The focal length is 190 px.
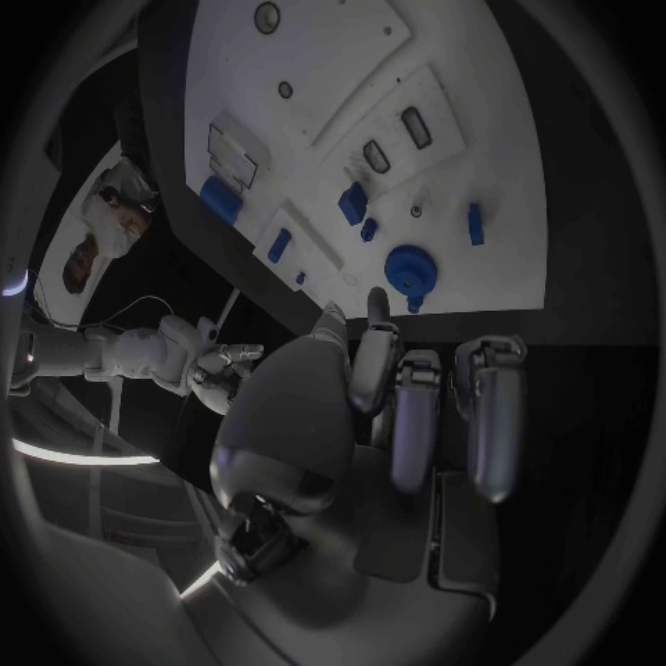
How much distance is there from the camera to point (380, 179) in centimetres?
13.5

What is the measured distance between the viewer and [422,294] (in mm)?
215

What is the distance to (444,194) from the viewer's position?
124 mm

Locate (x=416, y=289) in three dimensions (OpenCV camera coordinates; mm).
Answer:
(94, -42, 206)

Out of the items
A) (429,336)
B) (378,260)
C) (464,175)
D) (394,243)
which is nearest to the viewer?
(464,175)

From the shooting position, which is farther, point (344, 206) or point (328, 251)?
point (328, 251)

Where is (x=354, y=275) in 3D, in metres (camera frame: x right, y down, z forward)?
(0.027, -0.070, 0.275)

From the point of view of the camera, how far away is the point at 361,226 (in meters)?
0.196

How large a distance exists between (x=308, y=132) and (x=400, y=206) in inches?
3.81

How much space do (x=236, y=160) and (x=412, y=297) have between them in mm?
249

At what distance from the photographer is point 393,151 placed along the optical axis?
0.365 feet

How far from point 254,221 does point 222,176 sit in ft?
0.250

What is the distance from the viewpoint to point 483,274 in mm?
159

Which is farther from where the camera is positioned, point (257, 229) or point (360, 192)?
point (257, 229)

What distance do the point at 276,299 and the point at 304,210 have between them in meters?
0.326

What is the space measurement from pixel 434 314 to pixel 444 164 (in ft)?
0.627

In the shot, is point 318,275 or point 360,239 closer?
point 360,239

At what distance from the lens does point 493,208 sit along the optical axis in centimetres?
10.7

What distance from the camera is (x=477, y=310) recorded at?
200 millimetres

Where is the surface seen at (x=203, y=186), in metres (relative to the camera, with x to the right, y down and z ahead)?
(-0.183, -0.163, 0.191)

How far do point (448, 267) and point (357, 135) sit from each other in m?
0.141

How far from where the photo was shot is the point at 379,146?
4.42 inches

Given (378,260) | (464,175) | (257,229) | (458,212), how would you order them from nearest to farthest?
1. (464,175)
2. (458,212)
3. (378,260)
4. (257,229)
